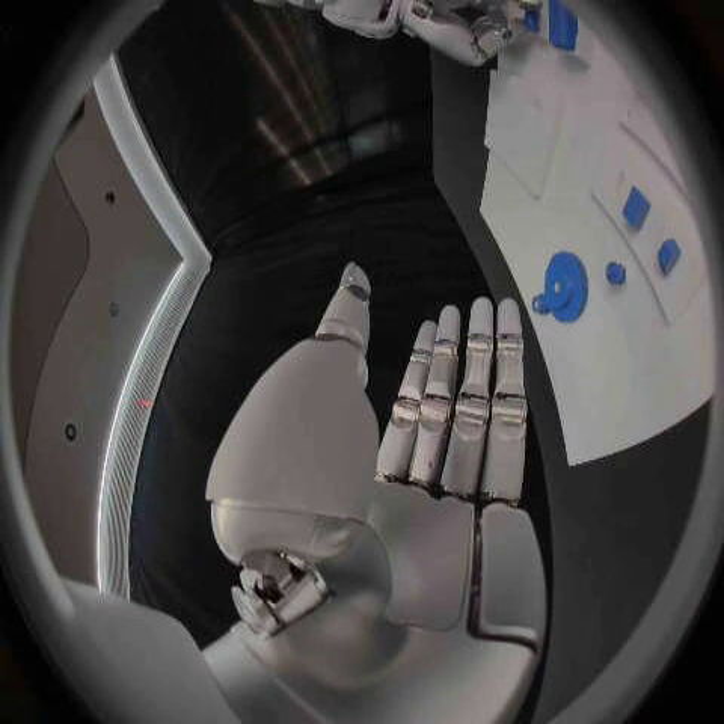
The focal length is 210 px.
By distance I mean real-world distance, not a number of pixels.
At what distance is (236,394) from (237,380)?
0.052 meters

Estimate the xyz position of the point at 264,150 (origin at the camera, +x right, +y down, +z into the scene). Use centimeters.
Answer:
(-56.1, -95.0, 81.8)

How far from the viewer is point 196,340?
1.001 metres

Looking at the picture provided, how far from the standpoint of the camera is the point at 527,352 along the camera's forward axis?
0.818 feet

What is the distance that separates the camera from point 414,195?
0.994 m

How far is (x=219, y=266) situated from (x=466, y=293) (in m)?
1.671

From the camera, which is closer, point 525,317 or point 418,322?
point 525,317

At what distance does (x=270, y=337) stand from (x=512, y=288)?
2.857 feet

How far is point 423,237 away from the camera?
0.856 metres

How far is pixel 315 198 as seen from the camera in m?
1.057

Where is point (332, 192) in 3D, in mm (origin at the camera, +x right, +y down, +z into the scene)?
(-192, -800, 1028)

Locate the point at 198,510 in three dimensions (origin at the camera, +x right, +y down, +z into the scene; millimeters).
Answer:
(-702, 496, 601)

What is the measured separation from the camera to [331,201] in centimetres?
107.2

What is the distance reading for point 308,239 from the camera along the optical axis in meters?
1.057

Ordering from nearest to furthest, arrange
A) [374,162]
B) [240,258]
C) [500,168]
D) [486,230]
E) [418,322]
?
[500,168]
[486,230]
[418,322]
[374,162]
[240,258]

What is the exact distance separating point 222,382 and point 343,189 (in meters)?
1.044

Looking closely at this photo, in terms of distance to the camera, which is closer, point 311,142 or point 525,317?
point 525,317

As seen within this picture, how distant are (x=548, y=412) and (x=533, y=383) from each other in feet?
0.138

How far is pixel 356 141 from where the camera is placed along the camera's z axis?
80.6cm

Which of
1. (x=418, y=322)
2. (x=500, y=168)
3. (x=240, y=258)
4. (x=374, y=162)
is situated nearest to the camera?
(x=500, y=168)

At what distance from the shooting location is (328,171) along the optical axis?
0.935 m

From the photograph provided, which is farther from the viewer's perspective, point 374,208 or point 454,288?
point 374,208

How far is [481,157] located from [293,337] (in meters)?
0.779
